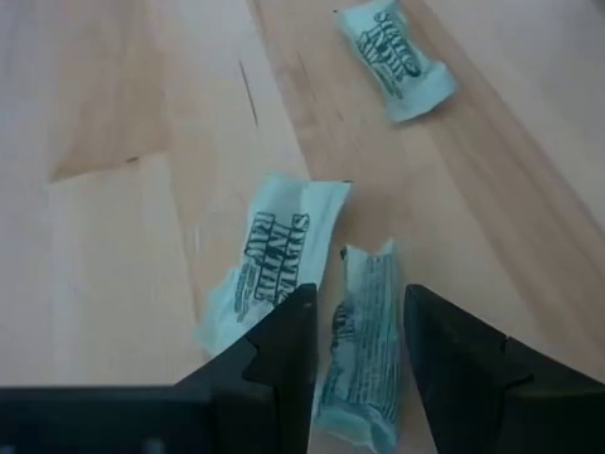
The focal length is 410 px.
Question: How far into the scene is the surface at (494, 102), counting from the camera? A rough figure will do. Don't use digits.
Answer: One hundred forty-two millimetres

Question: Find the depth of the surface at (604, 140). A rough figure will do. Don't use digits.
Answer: One hundred thirty millimetres

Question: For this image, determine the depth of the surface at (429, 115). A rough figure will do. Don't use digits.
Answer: One hundred forty-three millimetres

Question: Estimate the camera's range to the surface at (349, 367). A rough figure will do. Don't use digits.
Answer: One hundred four millimetres

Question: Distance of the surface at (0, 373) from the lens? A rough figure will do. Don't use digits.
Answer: One hundred eighteen millimetres

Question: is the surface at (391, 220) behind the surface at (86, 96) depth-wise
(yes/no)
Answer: No

